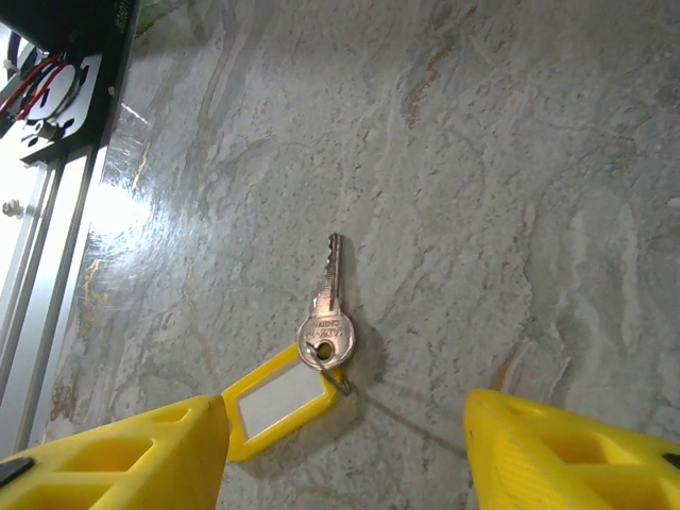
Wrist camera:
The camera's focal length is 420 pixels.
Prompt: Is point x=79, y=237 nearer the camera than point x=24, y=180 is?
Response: yes

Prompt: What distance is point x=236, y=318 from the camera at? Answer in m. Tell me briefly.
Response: Close to 0.142 metres.

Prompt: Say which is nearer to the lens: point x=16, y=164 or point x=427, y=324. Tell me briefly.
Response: Point x=427, y=324 sits closer.

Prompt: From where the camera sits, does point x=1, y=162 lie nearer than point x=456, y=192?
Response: no

